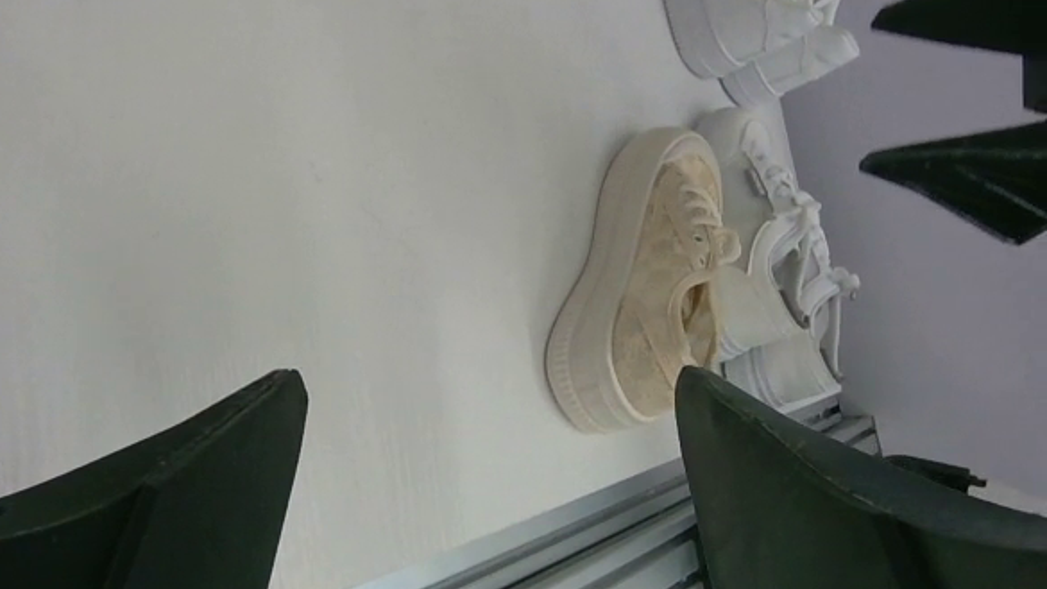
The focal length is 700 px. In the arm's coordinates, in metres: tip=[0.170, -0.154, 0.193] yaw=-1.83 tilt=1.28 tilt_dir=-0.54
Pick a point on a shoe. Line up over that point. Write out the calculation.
Shoe: at (639, 312)
Spot straight below the gripper: (177, 443)
Error right in the image ≈ 0.237 m
Error up in the image ≈ 0.089 m
Image right, in the arm's axes = (cos(yaw), sin(yaw)) = (cos(-1.83), sin(-1.83)) = (-0.256, -0.967)
Image up, in the arm's axes = (-sin(yaw), cos(yaw)) = (0.967, -0.256)
Move = error right * image right + error up * image up = 0.237 * (-0.256, -0.967) + 0.089 * (0.967, -0.256) = (0.025, -0.252) m
Target = tip + move = (0.170, -0.154) + (0.025, -0.252) = (0.195, -0.406) m
Length of the move = sqrt(0.025^2 + (-0.252)^2) = 0.253 m
Lined up before moving (within 0.02 m)? 0.253 >= 0.02, so no
